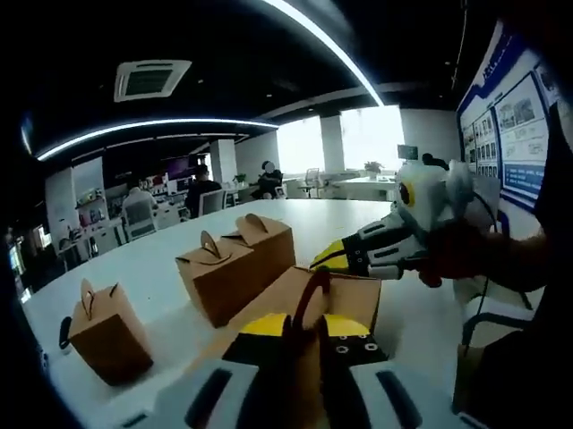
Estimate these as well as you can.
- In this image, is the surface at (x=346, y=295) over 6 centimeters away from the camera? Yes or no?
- yes
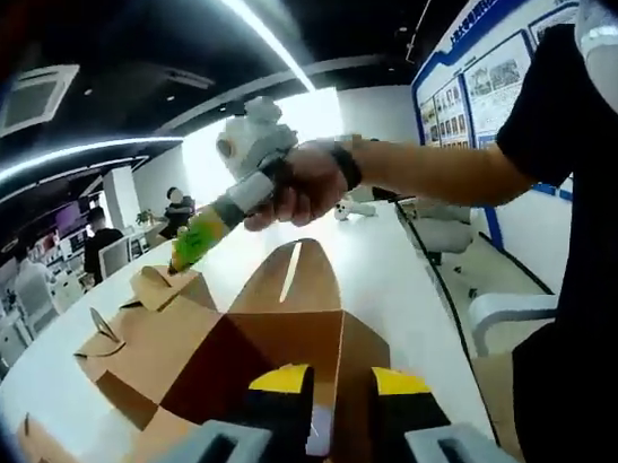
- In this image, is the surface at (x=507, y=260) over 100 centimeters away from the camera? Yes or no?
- yes
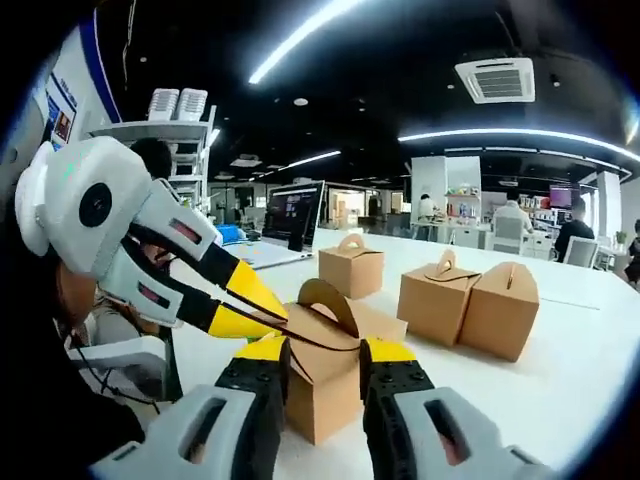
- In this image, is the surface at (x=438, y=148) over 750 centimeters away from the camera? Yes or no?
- no
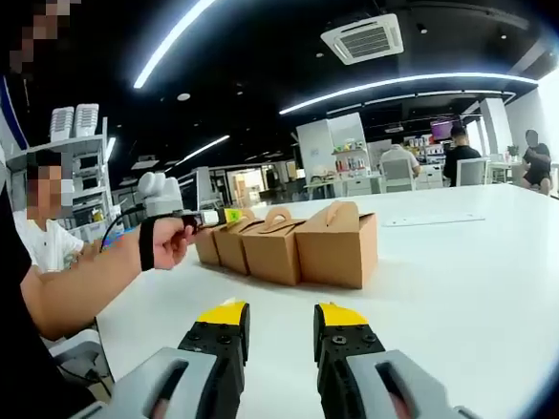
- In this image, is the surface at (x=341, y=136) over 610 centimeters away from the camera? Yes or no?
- no
